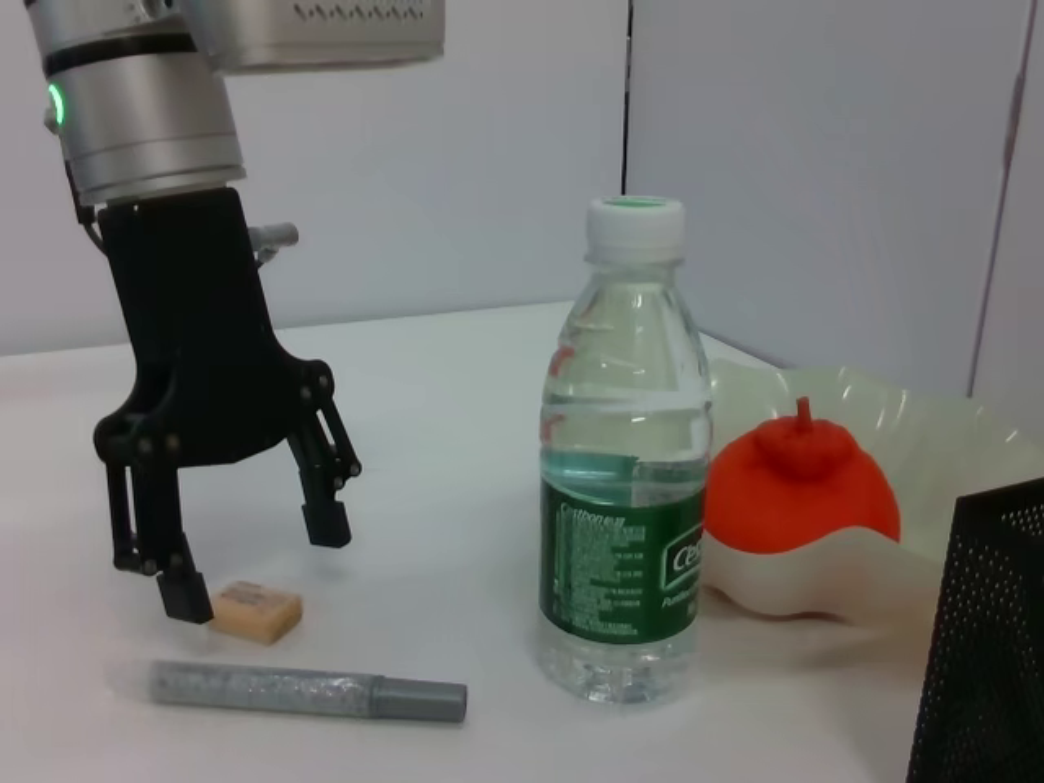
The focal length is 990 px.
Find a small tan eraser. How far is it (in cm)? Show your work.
Pixel: (258, 609)
Edge pixels: (248, 639), (261, 585)
Apparent size = √((261 − 248)² + (639 − 585)²) = 56 px
True size ≈ 2.3 cm
Distance from the camera = focal length × true size ÷ apparent size = 990 × 2.3 ÷ 56 = 40.7 cm
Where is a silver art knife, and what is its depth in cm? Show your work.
Pixel: (307, 690)
Edge pixels: (149, 681), (465, 704)
Apparent size = √((465 − 149)² + (704 − 681)²) = 317 px
True size ≈ 11.3 cm
Distance from the camera = focal length × true size ÷ apparent size = 990 × 11.3 ÷ 317 = 35.3 cm
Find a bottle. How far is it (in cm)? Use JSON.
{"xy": [625, 522], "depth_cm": 32.9}
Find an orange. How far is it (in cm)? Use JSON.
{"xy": [800, 482], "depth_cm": 41.7}
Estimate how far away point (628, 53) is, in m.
0.86
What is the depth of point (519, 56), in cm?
82.7
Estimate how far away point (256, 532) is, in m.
0.48
